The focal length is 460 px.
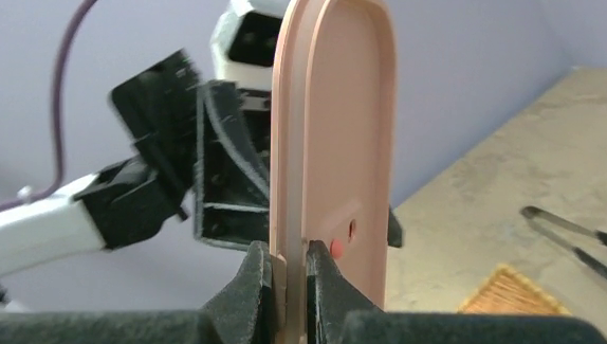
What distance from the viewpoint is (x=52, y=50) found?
620mm

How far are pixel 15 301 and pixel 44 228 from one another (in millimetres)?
495

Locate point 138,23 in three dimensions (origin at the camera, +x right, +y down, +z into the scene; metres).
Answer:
(-0.237, -0.211, 0.643)

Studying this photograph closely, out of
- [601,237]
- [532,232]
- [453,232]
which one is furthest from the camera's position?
[453,232]

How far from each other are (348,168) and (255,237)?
10.7cm

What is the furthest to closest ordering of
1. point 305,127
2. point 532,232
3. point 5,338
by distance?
1. point 532,232
2. point 305,127
3. point 5,338

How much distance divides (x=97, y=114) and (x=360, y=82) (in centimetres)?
59.4

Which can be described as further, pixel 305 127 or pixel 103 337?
pixel 305 127

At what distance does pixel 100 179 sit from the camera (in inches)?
14.44

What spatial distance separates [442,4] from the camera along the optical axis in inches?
29.36

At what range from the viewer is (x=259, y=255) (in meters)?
0.11

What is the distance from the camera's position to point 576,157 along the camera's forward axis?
0.60 meters

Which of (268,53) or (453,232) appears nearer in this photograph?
(268,53)

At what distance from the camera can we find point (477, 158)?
724 millimetres

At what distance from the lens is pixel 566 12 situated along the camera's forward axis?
30.88 inches

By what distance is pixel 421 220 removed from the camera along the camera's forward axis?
68.8 centimetres

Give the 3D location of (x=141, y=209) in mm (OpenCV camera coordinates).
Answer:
(-125, 28, 353)

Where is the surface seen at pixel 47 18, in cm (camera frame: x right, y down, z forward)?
(-34.8, -20.8, 60.7)

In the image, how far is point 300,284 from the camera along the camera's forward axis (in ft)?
0.30

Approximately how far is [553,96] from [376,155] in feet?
2.14

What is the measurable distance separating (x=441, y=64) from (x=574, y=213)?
344 millimetres

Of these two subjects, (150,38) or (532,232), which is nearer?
(532,232)

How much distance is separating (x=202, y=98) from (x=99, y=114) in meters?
0.46
